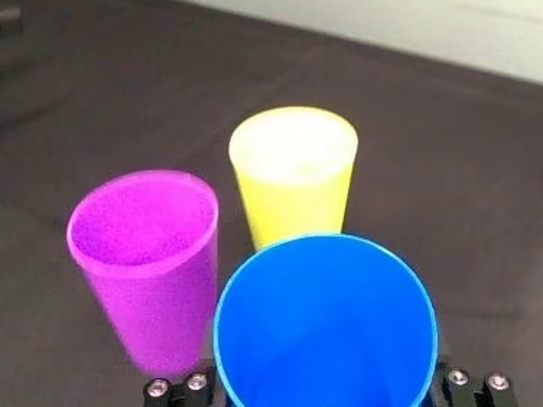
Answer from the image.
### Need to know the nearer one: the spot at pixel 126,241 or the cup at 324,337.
the cup at 324,337

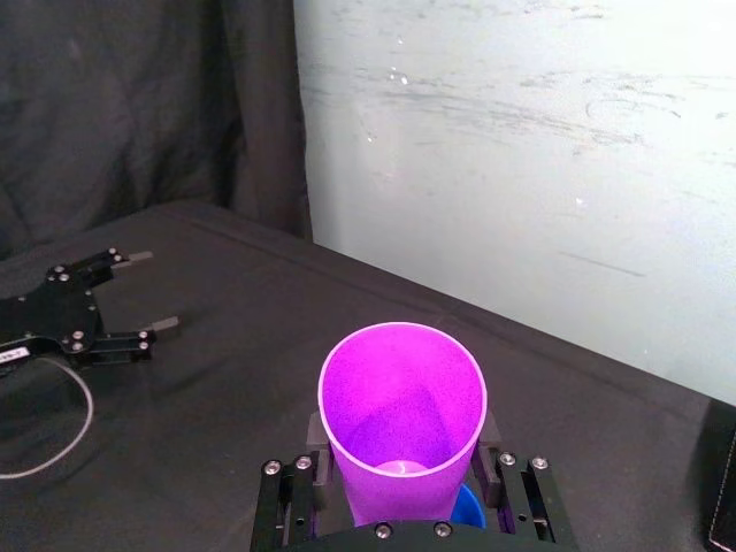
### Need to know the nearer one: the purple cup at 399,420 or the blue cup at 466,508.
the purple cup

